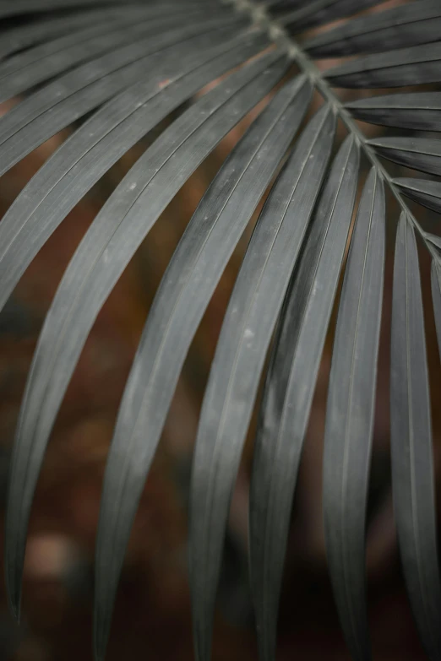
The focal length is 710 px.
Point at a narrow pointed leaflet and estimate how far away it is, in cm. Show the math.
Pixel: (106, 271)
Opposite edges: (9, 600), (275, 51)
Size in pixels = √((275 − 9)² + (600 − 51)²) = 610 px
Physical size ≈ 28.0 cm
Distance = focal length × physical size / size in pixels = 710 × 28.0 / 610 = 32.6 cm
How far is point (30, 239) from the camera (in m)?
0.329
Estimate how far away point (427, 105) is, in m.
0.376
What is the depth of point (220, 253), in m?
0.329
